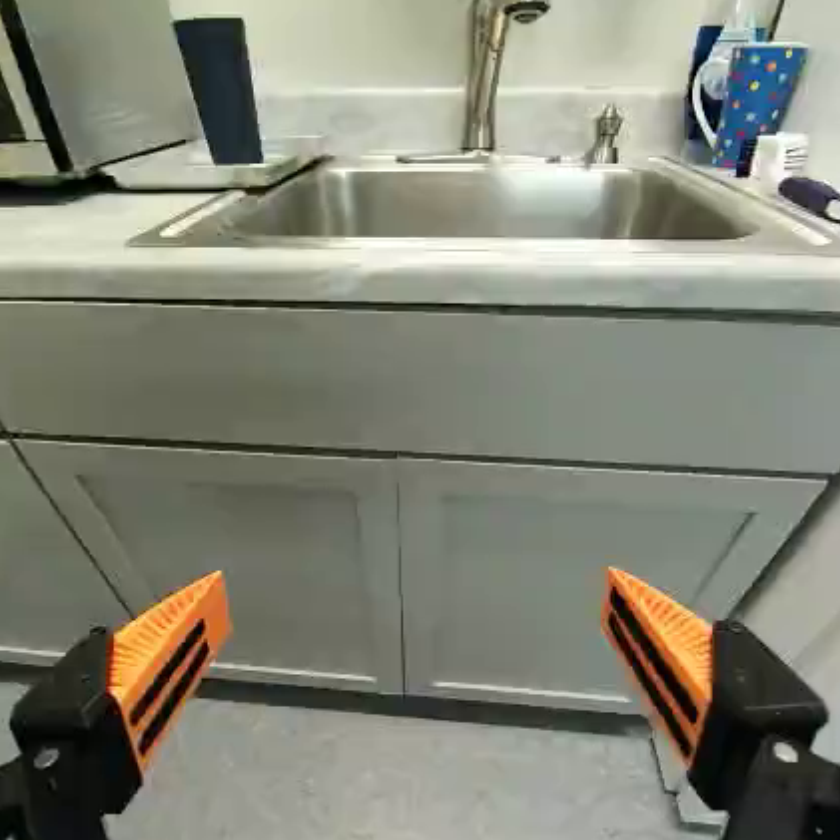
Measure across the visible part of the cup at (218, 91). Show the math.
Physical span: about 8.0 cm
Edge pixels: (192, 95), (253, 86)
Apparent span = sqrt((253 - 192)^2 + (95 - 86)^2) = 62 px
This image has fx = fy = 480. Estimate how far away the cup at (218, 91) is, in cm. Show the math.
Depth = focal length * physical span / apparent span = 480 * 8.0 / 62 = 61.9 cm
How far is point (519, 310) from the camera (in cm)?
39.9
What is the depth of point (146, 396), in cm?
48.7
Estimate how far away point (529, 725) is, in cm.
93.6
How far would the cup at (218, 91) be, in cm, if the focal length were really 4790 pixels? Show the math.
Depth = focal length * physical span / apparent span = 4790 * 8.0 / 62 = 618.1 cm
